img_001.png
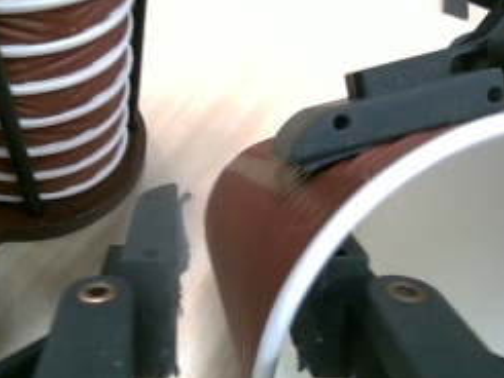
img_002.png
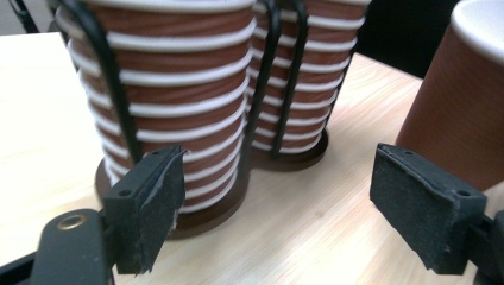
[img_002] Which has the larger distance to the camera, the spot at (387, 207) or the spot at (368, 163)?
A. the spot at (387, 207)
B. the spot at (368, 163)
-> B
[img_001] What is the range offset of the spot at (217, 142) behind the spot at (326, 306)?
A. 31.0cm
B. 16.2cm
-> B
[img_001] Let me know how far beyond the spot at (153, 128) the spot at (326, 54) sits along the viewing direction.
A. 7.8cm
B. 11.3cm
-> A
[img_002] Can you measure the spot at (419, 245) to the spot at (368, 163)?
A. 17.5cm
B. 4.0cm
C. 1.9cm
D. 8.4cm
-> A
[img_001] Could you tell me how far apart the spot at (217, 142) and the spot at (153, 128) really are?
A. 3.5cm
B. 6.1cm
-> A
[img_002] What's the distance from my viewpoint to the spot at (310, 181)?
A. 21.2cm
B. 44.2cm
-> A
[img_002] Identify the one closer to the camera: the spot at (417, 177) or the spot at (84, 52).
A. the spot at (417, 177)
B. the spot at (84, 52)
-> A
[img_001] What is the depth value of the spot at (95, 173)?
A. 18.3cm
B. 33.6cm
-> A
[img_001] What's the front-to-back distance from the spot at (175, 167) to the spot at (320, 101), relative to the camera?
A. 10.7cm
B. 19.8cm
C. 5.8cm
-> C
